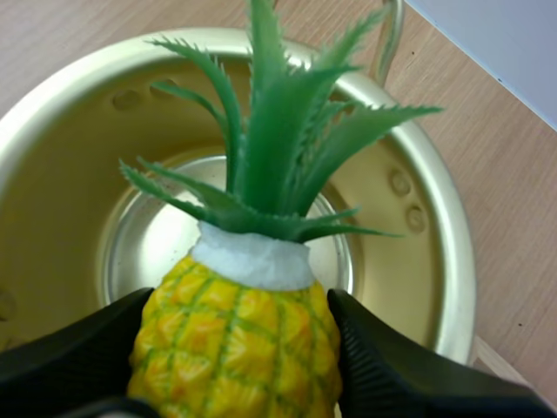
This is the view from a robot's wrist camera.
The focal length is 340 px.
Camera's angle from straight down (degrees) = 13
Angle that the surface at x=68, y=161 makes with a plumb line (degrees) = 8
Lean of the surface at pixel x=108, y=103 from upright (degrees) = 9
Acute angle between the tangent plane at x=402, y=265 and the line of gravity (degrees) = 5
